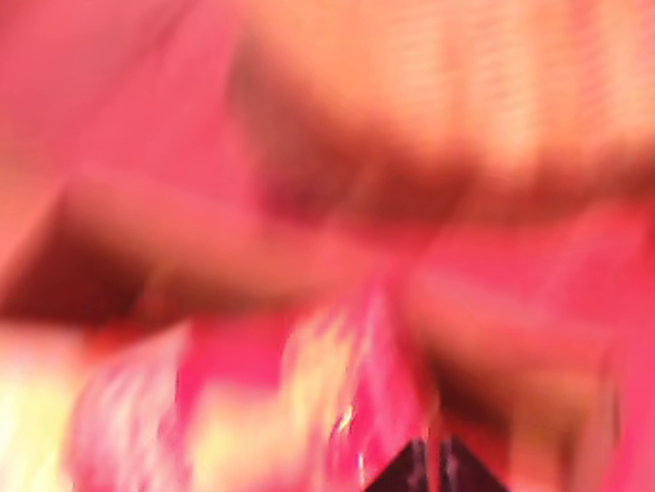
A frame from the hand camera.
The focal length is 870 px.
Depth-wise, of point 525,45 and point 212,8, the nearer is point 525,45.
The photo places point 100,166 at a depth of 409 mm.
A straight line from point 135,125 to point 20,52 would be 98 mm long.
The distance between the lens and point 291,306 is 294 mm.
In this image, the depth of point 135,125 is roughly 416 mm.
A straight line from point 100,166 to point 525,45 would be 215 mm long.
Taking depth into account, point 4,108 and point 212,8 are 114 mm apart.
